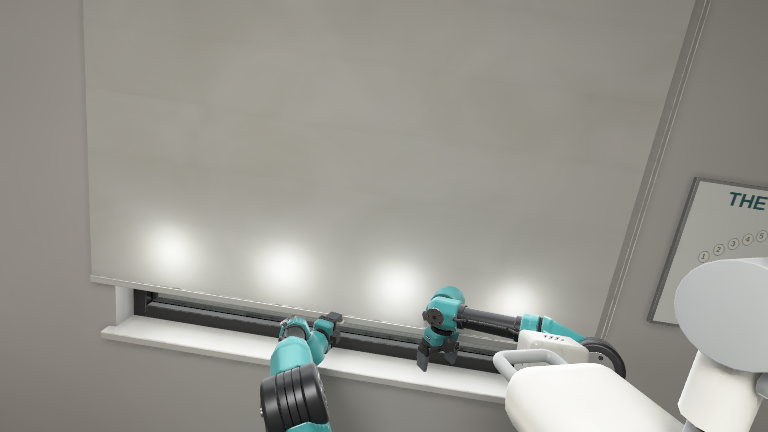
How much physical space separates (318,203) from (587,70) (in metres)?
0.861

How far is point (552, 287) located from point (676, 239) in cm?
38.7

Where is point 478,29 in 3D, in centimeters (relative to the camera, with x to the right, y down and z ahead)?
(26.1, -51.4, 106.1)

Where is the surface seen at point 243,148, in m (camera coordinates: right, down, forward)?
(-0.428, -0.206, 1.171)

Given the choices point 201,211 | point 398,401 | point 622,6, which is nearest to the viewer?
point 622,6

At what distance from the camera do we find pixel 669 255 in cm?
117.8

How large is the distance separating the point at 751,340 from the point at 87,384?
6.088 feet

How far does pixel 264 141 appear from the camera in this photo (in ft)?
3.815

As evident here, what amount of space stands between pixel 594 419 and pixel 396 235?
889 millimetres

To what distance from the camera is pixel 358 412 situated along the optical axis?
1.381 m

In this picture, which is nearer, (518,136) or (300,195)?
(518,136)

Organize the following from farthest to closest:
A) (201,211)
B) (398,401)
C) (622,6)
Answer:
(398,401), (201,211), (622,6)

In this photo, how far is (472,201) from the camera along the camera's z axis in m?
1.168

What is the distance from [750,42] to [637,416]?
1.219 m

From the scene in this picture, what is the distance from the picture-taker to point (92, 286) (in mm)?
1326

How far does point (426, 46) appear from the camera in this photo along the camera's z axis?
1.078 meters

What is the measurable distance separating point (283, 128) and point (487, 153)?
61.1 cm

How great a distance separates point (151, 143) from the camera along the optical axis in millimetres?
1184

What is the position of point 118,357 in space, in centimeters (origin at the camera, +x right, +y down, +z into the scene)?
(-95.7, 51.0, 138.6)

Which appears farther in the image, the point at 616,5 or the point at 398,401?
the point at 398,401

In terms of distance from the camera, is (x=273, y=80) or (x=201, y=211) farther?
(x=201, y=211)

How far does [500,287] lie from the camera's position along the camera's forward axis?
1.223 metres

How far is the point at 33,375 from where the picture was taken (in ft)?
4.676
